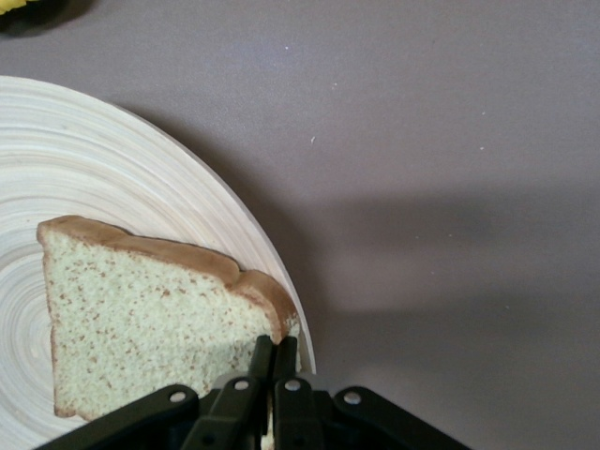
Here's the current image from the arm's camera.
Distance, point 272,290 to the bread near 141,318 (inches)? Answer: 2.7 in
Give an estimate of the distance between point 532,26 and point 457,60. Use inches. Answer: 1.4 in
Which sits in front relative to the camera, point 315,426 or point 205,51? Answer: point 315,426
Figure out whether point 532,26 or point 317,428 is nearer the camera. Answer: point 317,428
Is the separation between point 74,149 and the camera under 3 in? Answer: no
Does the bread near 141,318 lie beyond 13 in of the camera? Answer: no
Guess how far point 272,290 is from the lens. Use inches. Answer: 6.3 in
